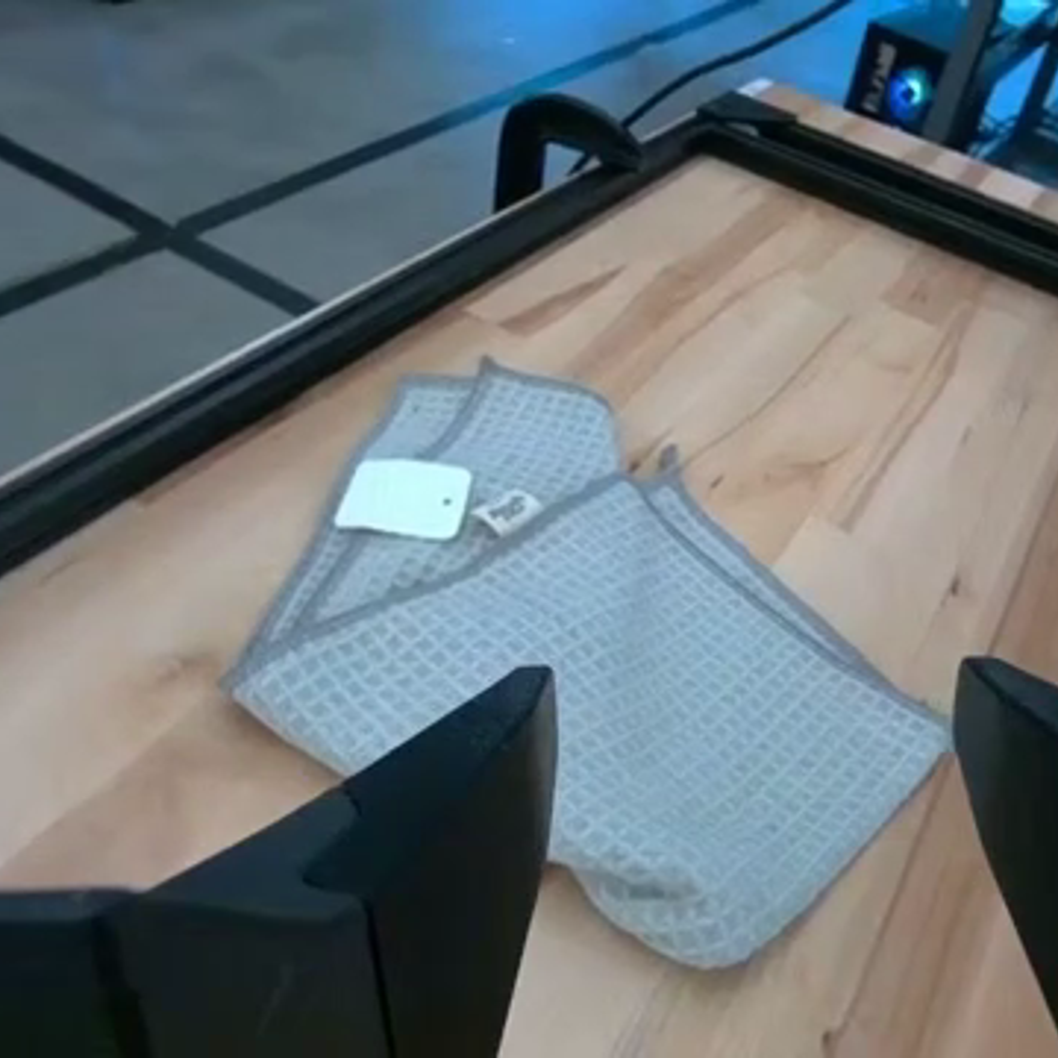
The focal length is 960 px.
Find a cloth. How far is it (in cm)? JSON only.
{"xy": [750, 750], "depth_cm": 33.8}
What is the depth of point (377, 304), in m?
0.48
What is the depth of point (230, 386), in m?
0.42
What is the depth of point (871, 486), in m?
0.47
